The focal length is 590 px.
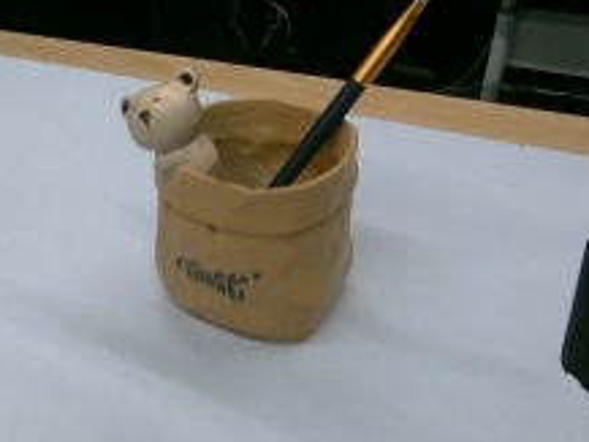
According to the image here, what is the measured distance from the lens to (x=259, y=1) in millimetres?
1880

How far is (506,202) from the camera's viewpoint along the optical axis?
13.07 inches

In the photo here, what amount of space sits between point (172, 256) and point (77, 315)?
0.06 m

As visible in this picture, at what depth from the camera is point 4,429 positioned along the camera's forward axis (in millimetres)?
209

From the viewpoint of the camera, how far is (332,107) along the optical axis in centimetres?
23.0

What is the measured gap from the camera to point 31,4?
1444 mm

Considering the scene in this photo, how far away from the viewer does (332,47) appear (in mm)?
1985

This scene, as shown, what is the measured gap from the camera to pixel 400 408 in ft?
0.73

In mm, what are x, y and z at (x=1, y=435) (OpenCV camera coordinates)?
(-110, 80, 207)

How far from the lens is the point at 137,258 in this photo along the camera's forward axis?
0.29 metres

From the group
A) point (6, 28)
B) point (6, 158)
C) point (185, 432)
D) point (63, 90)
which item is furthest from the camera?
point (6, 28)

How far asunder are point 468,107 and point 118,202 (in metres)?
0.28

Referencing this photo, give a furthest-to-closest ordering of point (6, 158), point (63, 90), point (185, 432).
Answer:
point (63, 90), point (6, 158), point (185, 432)

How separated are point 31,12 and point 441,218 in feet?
4.81

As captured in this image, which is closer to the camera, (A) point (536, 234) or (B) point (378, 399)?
(B) point (378, 399)

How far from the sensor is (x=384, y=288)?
0.905 feet

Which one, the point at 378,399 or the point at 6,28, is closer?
the point at 378,399

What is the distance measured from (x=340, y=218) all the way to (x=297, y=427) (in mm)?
79

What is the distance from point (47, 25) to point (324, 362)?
1519mm

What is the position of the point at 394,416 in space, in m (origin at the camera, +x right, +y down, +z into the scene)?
(0.036, 0.072, 0.221)

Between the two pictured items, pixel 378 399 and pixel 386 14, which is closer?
pixel 378 399

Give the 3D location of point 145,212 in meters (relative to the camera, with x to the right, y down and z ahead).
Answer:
(-0.084, -0.005, 0.323)
